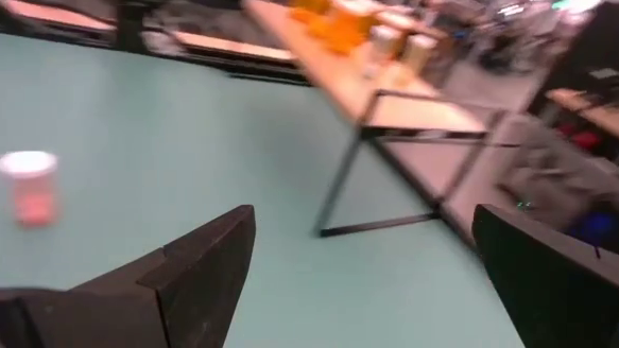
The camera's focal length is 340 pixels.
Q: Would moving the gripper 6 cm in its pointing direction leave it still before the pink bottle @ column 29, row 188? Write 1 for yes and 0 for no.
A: 1
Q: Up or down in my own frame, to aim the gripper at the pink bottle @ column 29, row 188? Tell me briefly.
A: It's down.
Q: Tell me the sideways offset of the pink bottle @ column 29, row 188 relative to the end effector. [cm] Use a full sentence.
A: The lateral shift required before the jaws line up with the pink bottle @ column 29, row 188 is 23.9 cm to the left.
